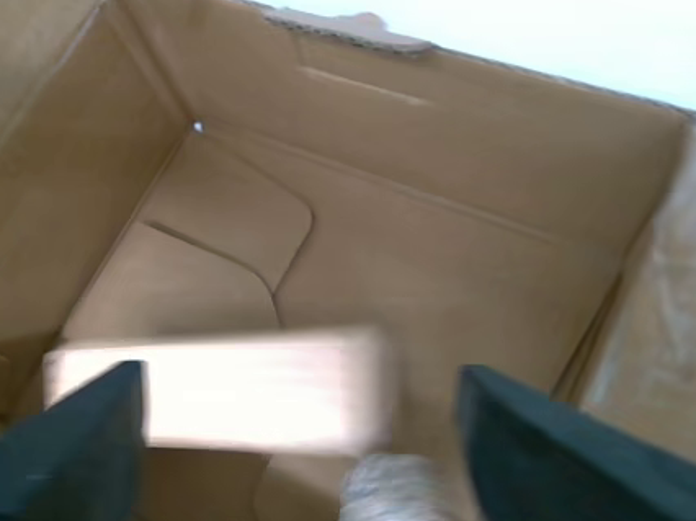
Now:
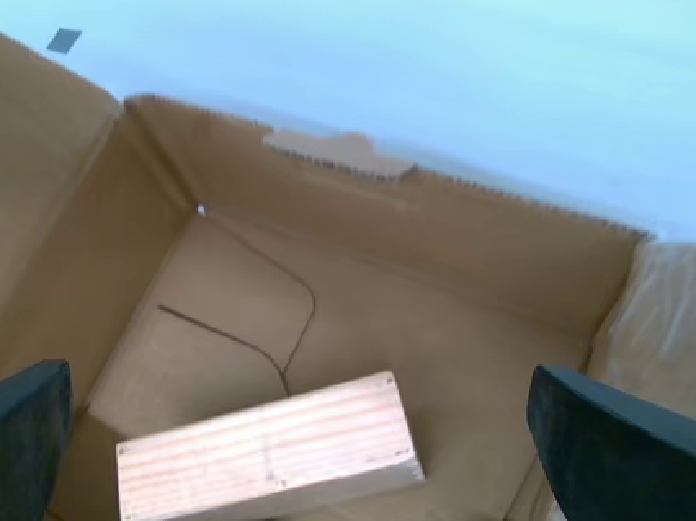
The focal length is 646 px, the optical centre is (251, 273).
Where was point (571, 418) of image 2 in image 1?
on the gripper
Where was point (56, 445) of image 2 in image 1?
on the gripper
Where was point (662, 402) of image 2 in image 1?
out of view
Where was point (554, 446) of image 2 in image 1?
on the gripper
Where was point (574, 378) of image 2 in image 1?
on the gripper
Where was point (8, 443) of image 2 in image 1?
on the gripper
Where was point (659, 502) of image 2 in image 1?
on the gripper
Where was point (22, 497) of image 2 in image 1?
on the gripper
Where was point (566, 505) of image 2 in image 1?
on the gripper
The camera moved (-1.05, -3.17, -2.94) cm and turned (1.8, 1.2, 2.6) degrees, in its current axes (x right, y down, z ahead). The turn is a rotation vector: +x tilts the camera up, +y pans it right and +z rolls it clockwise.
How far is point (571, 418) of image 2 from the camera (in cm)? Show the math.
Same point in image 1: it moves with the camera, so can't triangulate
Depth by eye: about 9.5 cm
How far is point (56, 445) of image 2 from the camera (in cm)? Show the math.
Same point in image 1: it moves with the camera, so can't triangulate
Depth by eye: about 10.1 cm
